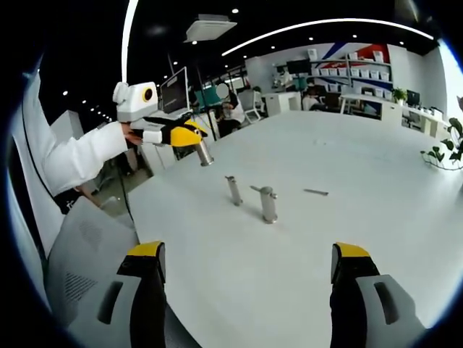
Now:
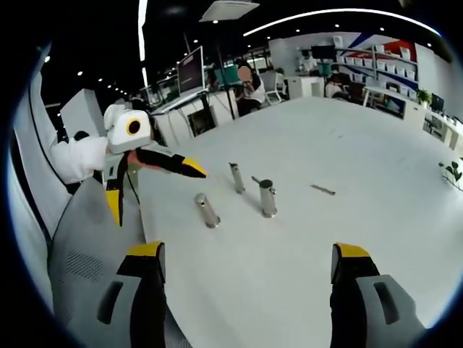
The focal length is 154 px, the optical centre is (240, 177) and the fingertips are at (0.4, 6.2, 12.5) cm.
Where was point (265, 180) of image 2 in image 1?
[265, 187]
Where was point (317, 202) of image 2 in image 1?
[313, 205]
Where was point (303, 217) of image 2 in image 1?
[303, 219]
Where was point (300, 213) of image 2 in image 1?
[299, 215]
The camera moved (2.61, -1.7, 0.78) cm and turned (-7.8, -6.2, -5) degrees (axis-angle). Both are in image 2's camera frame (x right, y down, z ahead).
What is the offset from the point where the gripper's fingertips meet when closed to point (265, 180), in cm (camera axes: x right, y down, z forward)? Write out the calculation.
Match in image 1: (265, 187)
Lens distortion: small
Corrected for the turn = (265, 187) rotated by (7.8, 6.2, 5) degrees = (282, 169)
Disparity in x = 282 - 265 = 17 px
Pixels from centre = 282 - 240 = 42 px
Depth = (focal length * move right - pixels from centre * move ahead) / disparity = (154 * 2.61 - 42 * 0.78) / 17 = (401.94 - 32.76) / 17 = 369.18 / 17 = 21.7 cm
Right of the camera = (x - centre x) * depth / focal length = (265 - 240) * 21.7 / 154 = 3.5 cm
Down from the camera = (y - centre y) * depth / focal length = (180 - 177) * 21.7 / 154 = 0.4 cm
Offset = (right, down, depth) - fingertips = (3.5, 0.4, 21.7) - (0.4, 6.2, 12.5) = (3.1, -5.8, 9.2) cm
Between the fingers? no
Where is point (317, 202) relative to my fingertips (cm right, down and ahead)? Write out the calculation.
Match in image 1: (313, 205)
Lens distortion: small
Corrected for the turn = (313, 205) rotated by (7.8, 6.2, 5) degrees = (331, 192)
Disparity in x = 331 - 317 = 14 px
Pixels from centre = 331 - 240 = 91 px
Depth = (focal length * move right - pixels from centre * move ahead) / disparity = (154 * 2.61 - 91 * 0.78) / 14 = (401.94 - 70.98) / 14 = 330.96 / 14 = 23.6 cm
Right of the camera: about 13.1 cm
Down from the camera: about 4.3 cm
Offset = (right, down, depth) - fingertips = (13.1, 4.3, 23.6) - (0.4, 6.2, 12.5) = (12.7, -1.9, 11.1) cm
Between the fingers? no
